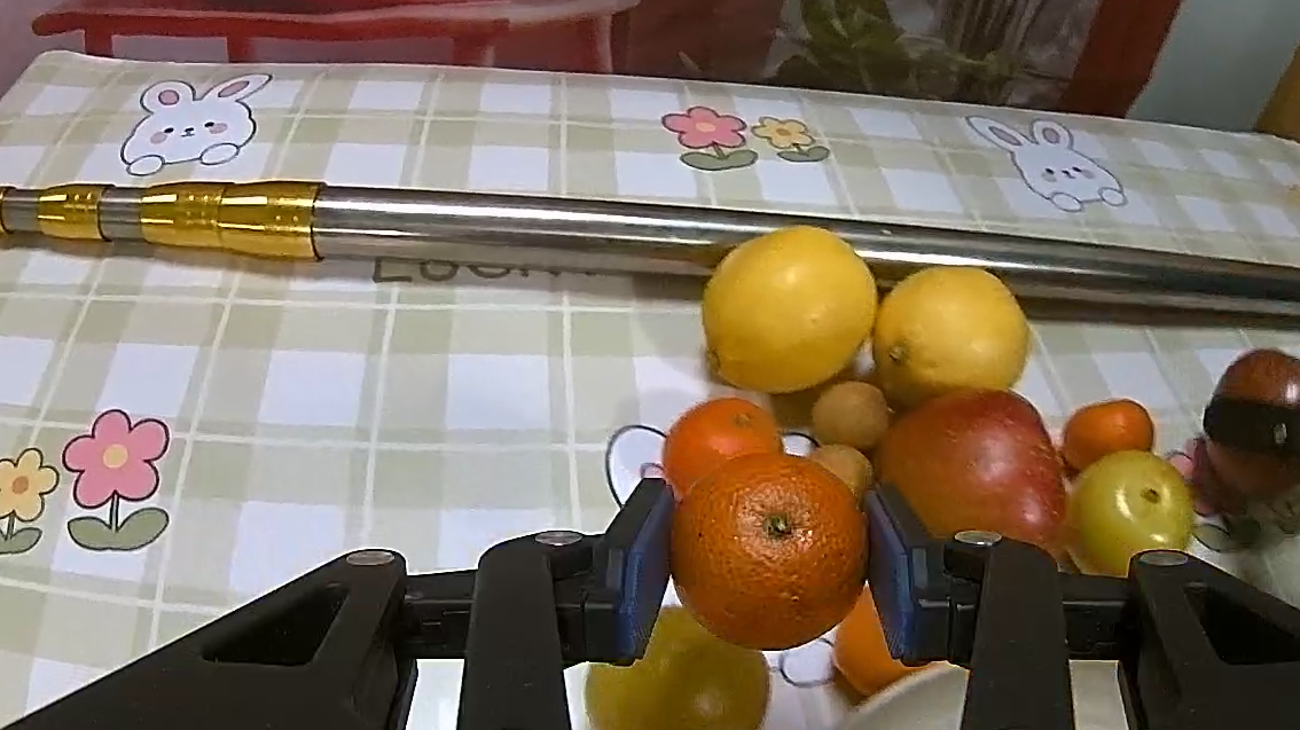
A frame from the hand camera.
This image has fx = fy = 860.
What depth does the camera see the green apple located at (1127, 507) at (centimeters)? 25.4 centimeters
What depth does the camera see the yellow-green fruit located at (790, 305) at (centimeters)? 27.8 centimeters
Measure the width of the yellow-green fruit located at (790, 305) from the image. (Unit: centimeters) 5.9 centimeters
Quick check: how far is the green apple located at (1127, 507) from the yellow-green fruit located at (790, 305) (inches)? 5.1 inches
